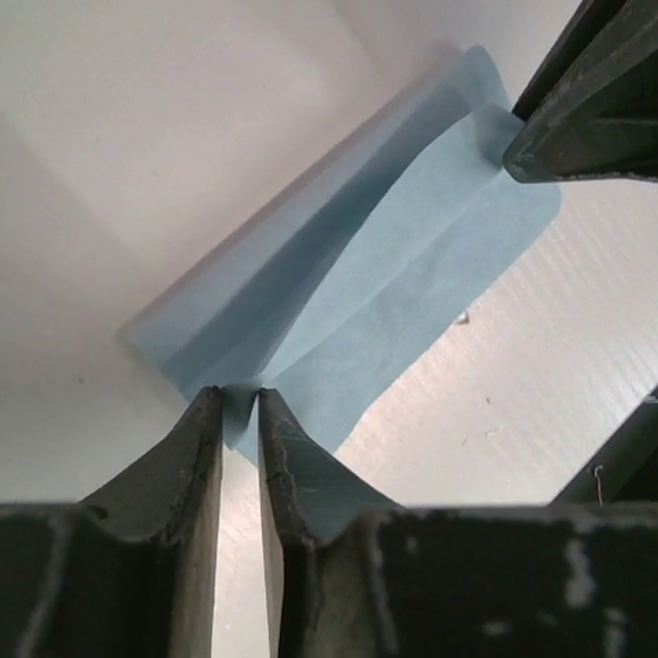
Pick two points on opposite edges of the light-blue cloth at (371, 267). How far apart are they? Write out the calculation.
Physical size ≈ 6.5 cm
Endpoints: (296, 182), (435, 339)
Size in the image = √((435 − 296)² + (339 − 182)²) = 210 px
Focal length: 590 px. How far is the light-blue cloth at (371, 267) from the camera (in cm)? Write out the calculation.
Distance = focal length × physical size / size in the image = 590 × 6.5 / 210 = 18.3 cm
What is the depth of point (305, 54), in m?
0.173
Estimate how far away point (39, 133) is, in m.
0.157
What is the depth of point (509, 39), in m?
0.188
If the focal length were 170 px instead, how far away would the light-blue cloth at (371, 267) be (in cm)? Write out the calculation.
Distance = focal length × physical size / size in the image = 170 × 6.5 / 210 = 5.3 cm
